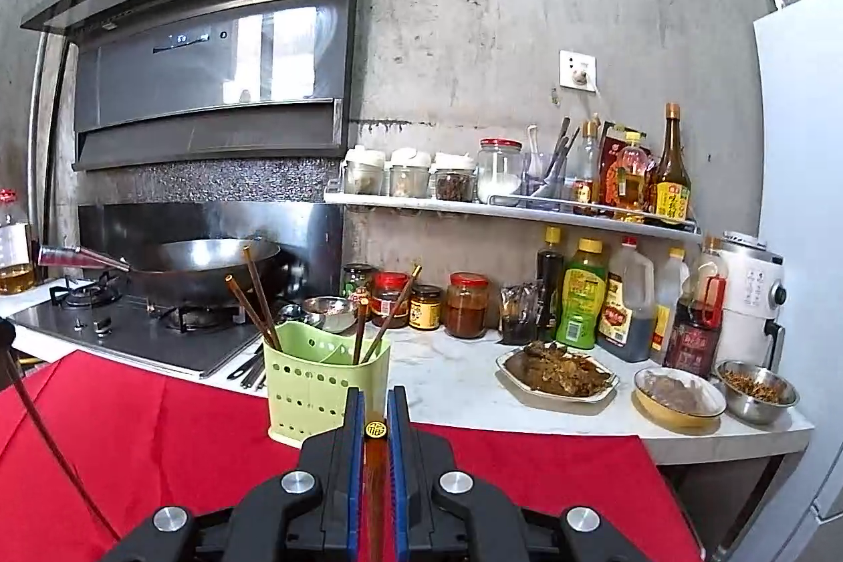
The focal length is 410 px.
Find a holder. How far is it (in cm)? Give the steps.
Location: (325, 385)
Endpoints: (265, 385), (388, 378)
Size in pixels = √((388 - 265)² + (385 - 378)²) = 123 px
Actual size ≈ 14.5 cm
Depth = focal length · actual size / size in pixels = 410 · 14.5 / 123 = 48.3 cm
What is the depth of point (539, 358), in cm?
68.7
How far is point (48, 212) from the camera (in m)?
1.135
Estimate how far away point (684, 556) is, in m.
0.270
